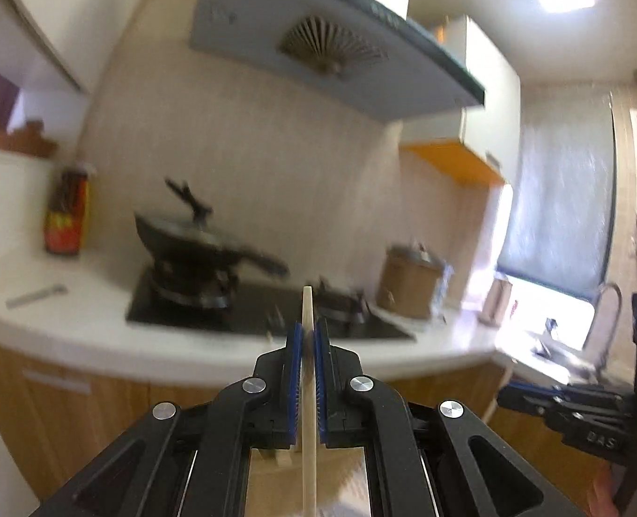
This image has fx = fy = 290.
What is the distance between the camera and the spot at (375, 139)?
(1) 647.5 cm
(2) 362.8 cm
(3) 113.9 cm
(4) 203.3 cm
(3)
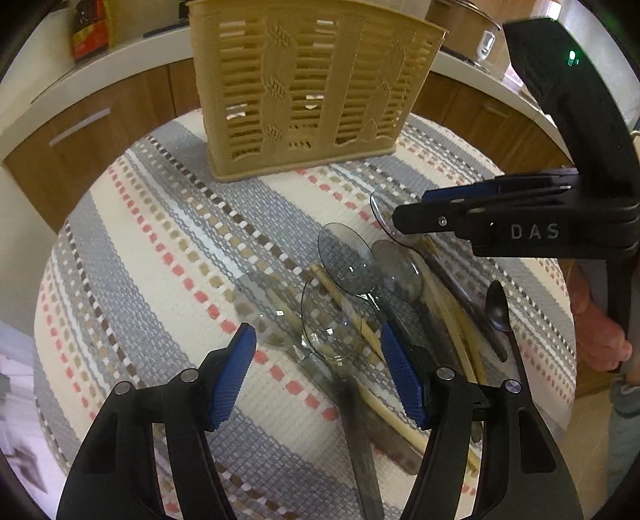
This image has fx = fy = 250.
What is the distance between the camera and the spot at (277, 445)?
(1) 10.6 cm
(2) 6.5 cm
(1)
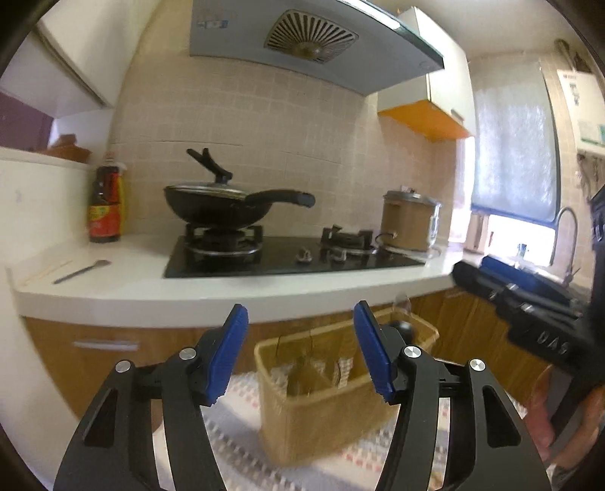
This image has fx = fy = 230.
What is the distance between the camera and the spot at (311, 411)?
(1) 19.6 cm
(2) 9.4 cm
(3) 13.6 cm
(3)
